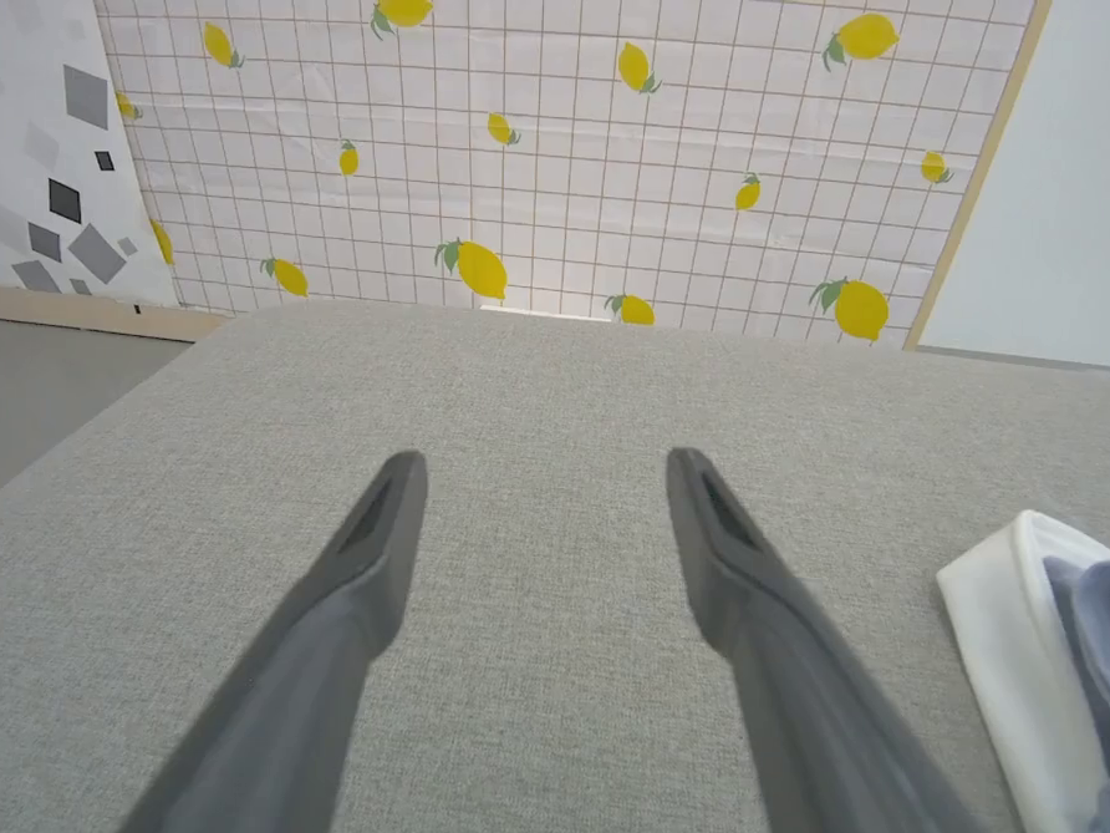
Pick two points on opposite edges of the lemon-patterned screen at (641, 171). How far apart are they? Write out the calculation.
Actual size ≈ 128.3 cm
Edge pixels: (138, 171), (971, 171)
Apparent size = 971 - 138 = 833 px
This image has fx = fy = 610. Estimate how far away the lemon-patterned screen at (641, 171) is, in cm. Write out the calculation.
Depth = focal length × actual size / apparent size = 610 × 128.3 / 833 = 94.0 cm
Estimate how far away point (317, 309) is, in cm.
50.9
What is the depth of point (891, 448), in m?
0.332
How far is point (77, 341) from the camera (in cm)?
123.6
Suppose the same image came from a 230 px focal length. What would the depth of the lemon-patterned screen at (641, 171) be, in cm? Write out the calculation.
Depth = focal length × actual size / apparent size = 230 × 128.3 / 833 = 35.4 cm
